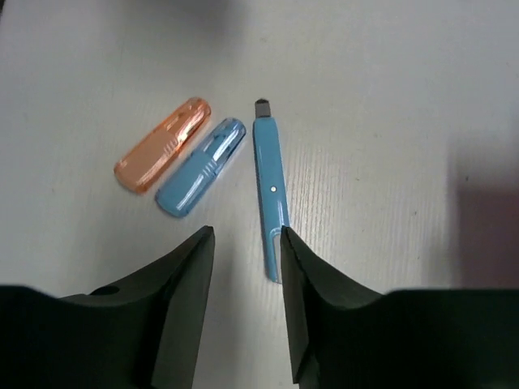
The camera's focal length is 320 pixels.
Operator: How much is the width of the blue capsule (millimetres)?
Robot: 25 mm.
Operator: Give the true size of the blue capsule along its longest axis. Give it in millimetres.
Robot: 87 mm.
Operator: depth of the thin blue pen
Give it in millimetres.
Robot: 235 mm.
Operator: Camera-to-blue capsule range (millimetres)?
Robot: 227 mm.
